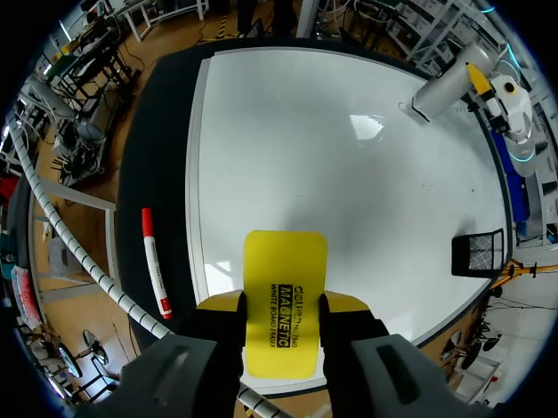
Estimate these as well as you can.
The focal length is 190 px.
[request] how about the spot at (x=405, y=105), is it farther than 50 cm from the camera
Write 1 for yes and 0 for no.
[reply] 0
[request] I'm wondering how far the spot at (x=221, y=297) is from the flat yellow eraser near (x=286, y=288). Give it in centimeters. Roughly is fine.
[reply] about 4 cm
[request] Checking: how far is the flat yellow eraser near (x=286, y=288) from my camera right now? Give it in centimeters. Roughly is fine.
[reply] about 10 cm
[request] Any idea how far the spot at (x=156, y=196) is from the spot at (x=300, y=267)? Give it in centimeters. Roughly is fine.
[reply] about 21 cm
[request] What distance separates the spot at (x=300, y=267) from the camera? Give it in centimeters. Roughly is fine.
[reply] about 10 cm
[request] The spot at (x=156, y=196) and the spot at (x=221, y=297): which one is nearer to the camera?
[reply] the spot at (x=221, y=297)
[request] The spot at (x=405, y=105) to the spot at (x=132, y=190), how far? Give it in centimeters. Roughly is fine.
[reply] about 50 cm
